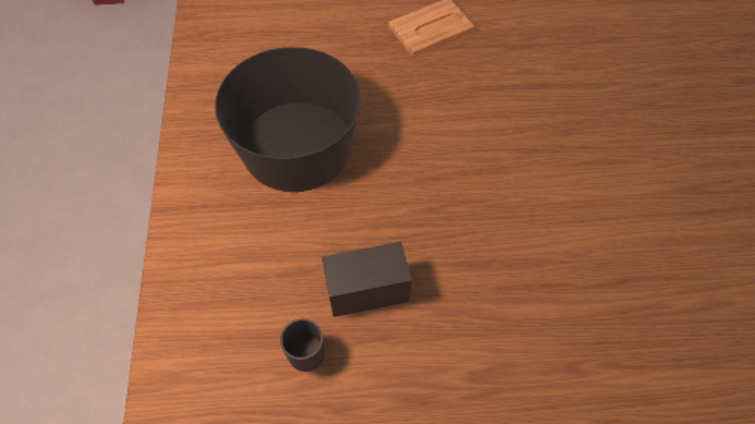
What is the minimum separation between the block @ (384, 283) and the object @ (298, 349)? 0.025 m
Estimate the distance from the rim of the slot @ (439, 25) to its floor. 0.005 m
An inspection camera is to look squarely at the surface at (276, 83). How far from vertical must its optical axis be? 81 deg
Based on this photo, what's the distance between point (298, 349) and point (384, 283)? 0.103 m
